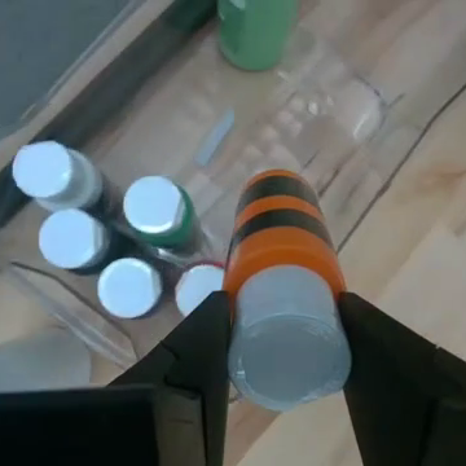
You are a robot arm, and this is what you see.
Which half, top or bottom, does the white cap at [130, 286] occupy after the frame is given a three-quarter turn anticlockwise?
Top
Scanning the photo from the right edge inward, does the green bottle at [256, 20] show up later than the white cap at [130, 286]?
No
